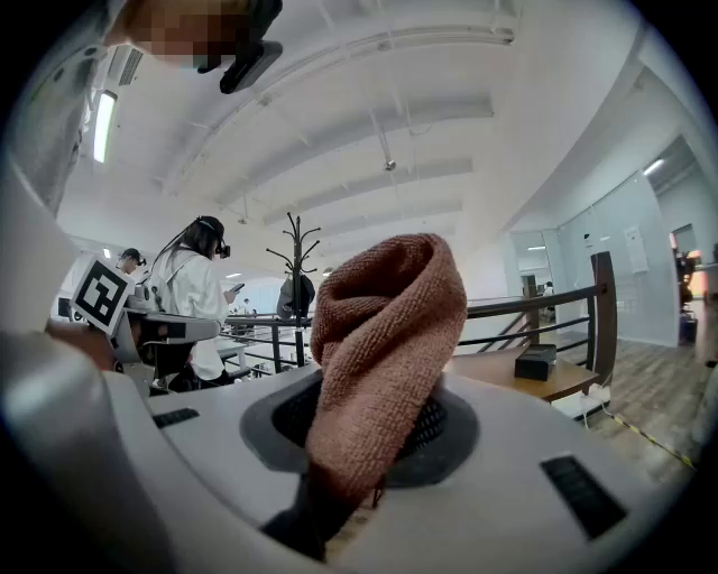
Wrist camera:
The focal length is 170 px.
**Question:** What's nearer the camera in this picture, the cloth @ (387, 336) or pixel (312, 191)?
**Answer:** The cloth @ (387, 336) is in front.

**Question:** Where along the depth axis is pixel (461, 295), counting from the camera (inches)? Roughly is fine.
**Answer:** It's about 3 inches away.

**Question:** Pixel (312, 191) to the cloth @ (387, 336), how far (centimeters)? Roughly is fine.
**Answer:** approx 434 centimeters

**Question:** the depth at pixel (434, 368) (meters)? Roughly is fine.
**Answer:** I'd estimate 0.07 meters.

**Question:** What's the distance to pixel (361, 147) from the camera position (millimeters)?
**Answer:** Around 2576 millimeters.

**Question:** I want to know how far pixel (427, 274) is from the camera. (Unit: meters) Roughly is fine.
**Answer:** It's roughly 0.07 meters from the lens.

